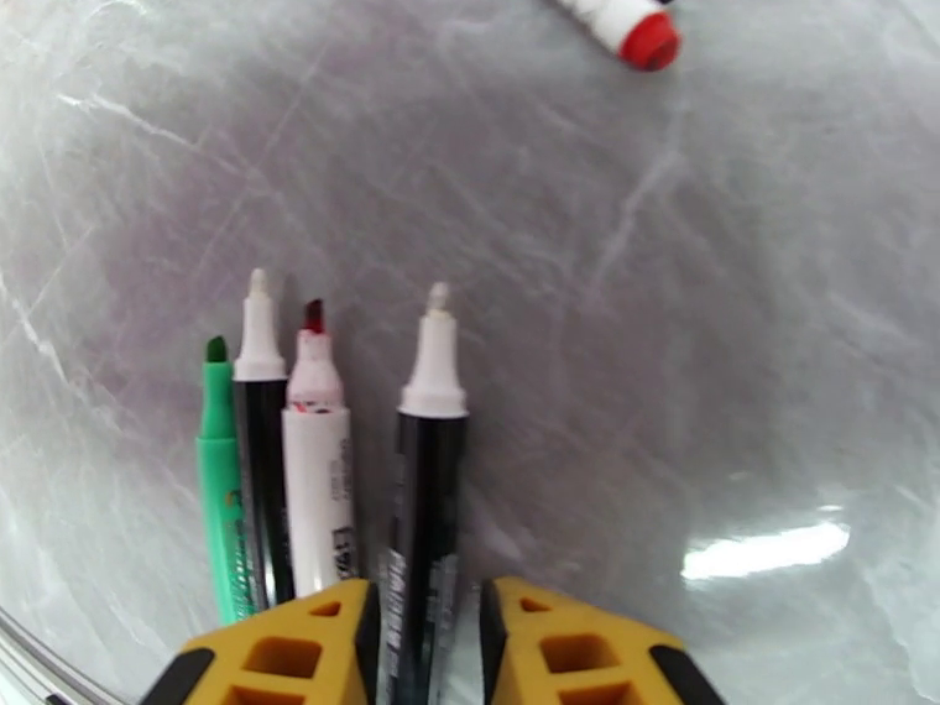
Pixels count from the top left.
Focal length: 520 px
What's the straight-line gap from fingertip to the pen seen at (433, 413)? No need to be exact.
4 cm.

